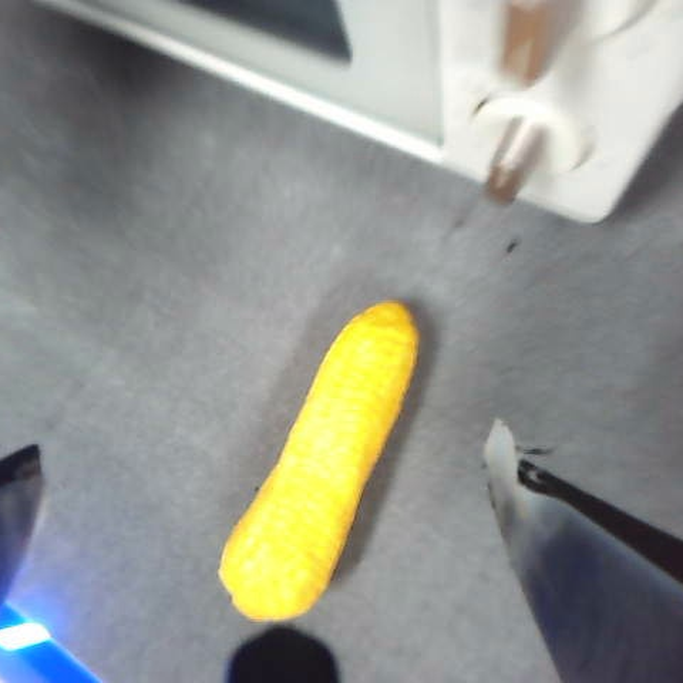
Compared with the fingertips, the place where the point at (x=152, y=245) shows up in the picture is higher.
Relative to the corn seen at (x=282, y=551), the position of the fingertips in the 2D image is higher.
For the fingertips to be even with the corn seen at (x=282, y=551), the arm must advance 7.9 cm.
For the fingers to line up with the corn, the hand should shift 0.4 cm to the right.
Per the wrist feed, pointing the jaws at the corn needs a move down.
